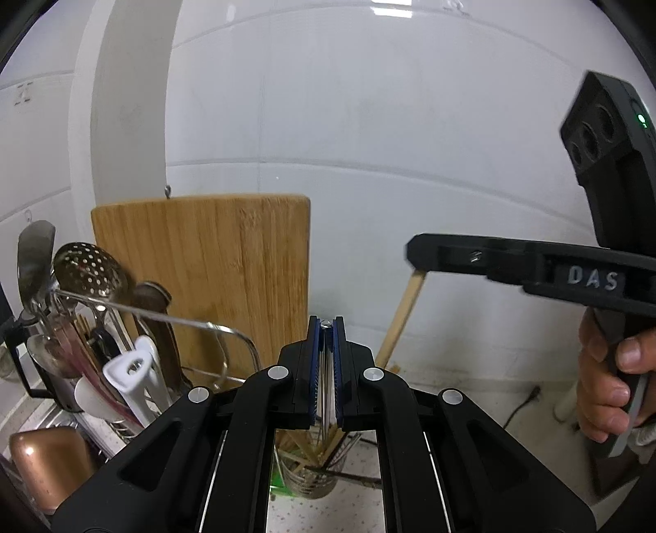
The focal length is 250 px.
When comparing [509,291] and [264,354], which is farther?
[509,291]

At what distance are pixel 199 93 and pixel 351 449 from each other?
2.416ft

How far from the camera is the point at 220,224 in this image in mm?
185

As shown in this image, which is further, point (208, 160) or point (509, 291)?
point (208, 160)

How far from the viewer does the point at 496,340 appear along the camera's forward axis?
42.0cm

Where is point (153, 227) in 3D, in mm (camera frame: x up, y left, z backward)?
(34, 151, -185)

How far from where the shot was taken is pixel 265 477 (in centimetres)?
4.3

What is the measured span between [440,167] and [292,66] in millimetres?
289

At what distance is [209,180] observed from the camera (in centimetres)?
45.1

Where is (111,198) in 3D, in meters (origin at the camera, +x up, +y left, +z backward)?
(0.133, 0.413, -0.349)

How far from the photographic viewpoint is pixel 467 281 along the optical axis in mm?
391

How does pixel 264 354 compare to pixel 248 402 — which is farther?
pixel 264 354

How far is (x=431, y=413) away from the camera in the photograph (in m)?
0.064

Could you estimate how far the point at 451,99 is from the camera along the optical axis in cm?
27.8

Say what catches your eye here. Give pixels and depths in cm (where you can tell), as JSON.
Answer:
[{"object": "wooden chopstick", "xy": [400, 320], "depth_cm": 14.4}, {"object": "skimmer", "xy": [88, 271]}, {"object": "copper pot", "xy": [41, 463]}, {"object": "dish rack", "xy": [156, 320]}, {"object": "thin metal chopstick", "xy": [326, 369]}, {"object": "wire utensil holder", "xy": [312, 480]}]

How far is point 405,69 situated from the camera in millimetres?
277

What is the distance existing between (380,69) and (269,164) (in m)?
0.245

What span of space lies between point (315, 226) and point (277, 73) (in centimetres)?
28.2
